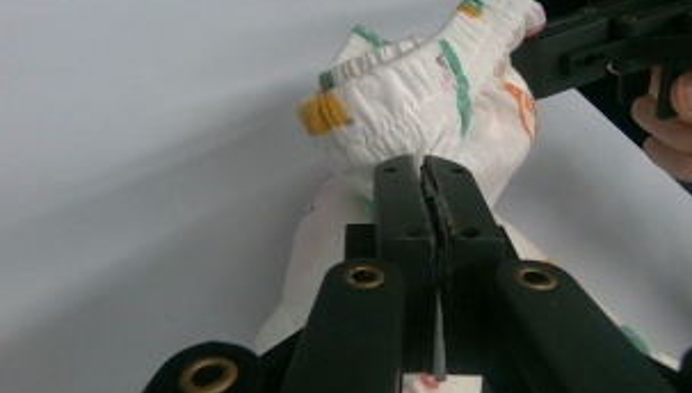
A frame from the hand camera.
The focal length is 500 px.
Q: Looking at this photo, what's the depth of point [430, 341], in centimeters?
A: Roughly 8.2cm
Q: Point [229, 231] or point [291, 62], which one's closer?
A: Point [229, 231]
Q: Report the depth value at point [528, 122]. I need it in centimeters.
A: Roughly 14.9cm
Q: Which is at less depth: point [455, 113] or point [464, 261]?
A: Point [464, 261]
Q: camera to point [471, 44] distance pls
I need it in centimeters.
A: Roughly 13.2cm
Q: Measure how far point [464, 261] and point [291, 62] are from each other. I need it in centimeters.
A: Roughly 18.6cm
